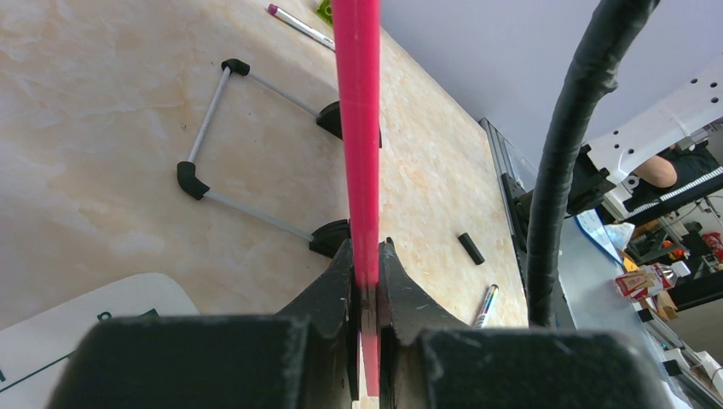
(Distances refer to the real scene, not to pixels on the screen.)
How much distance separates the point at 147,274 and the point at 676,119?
0.624 meters

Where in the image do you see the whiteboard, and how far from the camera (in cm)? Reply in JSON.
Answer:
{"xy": [102, 345], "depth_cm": 3.2}

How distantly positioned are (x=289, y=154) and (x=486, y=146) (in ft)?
1.836

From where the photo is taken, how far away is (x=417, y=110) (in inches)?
23.75

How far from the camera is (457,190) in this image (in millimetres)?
533

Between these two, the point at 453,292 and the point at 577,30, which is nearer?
the point at 453,292

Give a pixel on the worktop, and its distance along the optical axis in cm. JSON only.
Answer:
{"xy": [127, 128], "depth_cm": 22.3}

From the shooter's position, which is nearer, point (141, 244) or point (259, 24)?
point (141, 244)

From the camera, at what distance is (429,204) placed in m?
0.447

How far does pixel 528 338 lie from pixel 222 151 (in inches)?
10.50

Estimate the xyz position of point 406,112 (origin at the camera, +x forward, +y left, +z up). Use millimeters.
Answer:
(564, -59, 140)

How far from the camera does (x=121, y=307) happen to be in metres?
0.171

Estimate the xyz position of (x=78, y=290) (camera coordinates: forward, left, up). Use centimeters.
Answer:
(16.3, 13.0, -3.9)

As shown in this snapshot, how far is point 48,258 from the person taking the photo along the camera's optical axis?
0.531 ft

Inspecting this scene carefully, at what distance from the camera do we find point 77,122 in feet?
0.669

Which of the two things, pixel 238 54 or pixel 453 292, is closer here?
pixel 238 54

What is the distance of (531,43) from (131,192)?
0.800 meters

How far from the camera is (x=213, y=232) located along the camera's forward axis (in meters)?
0.226

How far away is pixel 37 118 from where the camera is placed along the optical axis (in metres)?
0.191
